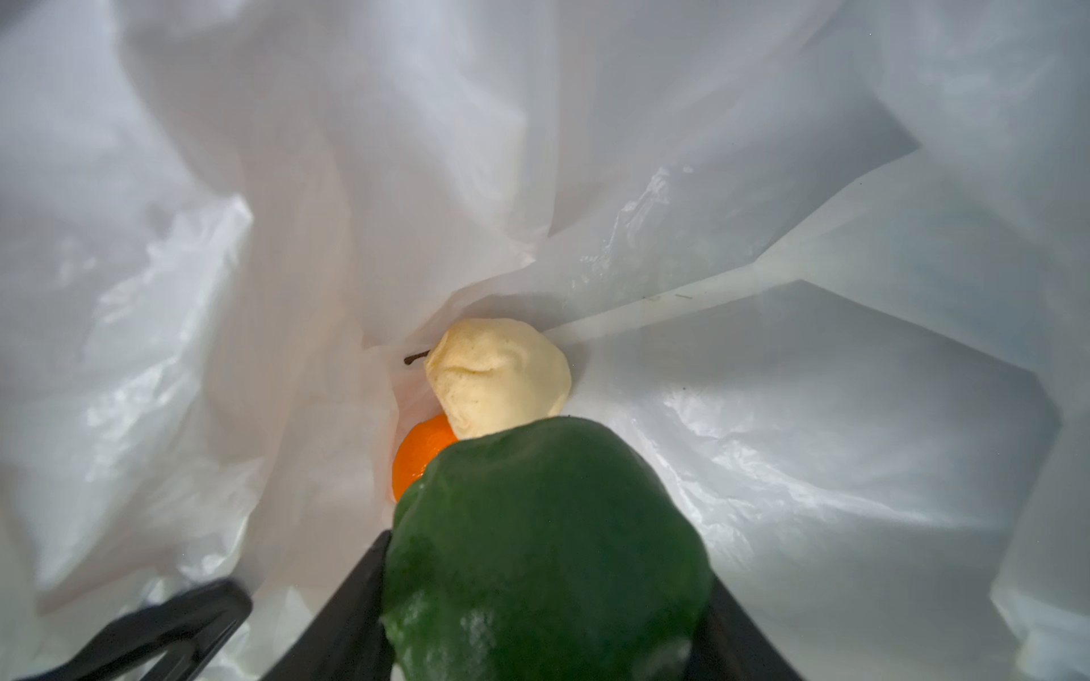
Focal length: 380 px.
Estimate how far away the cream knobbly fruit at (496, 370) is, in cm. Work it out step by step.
True span ≈ 7.1 cm
Opposite edges: (432, 389), (562, 352)
Span in pixels = sqrt((562 - 432)^2 + (389 - 352)^2) = 135 px
Depth = focal length * true span / span in pixels = 380 * 7.1 / 135 = 20.0 cm
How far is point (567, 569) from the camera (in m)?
0.066
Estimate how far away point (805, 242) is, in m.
0.175
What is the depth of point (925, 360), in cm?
15.5
